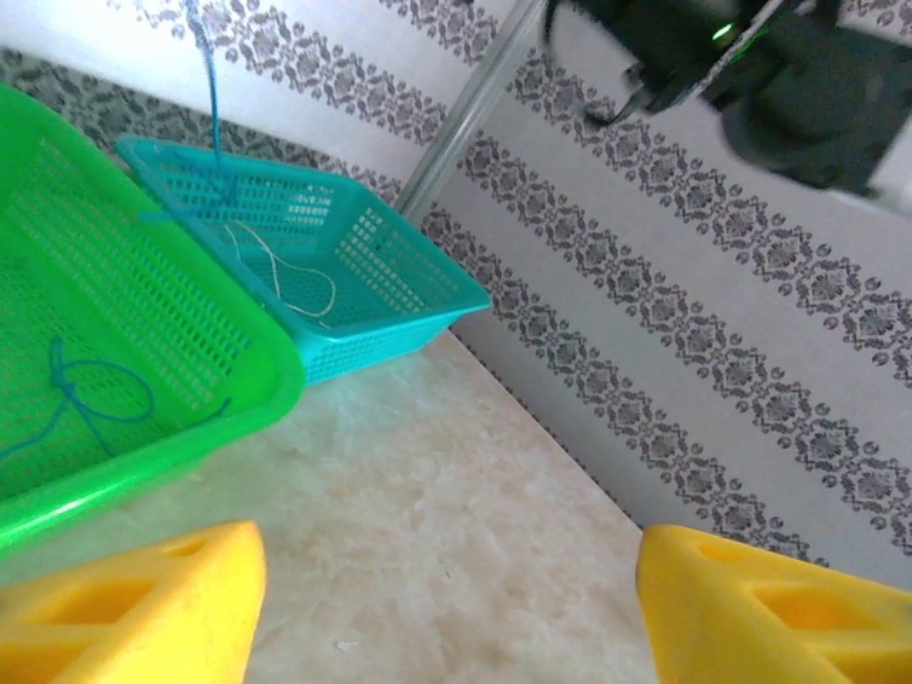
**Question:** what's the forward distance to the green basket at (124,327) from the fingertips along the gripper's pointing direction
In centimetres, please. Round it. Number only.
**Answer:** 30

**Question:** Give the horizontal offset in the image from the fingertips to the green basket at (124,327). In centimetres, please. Round it. Number only. Positive means right.
**Answer:** -24

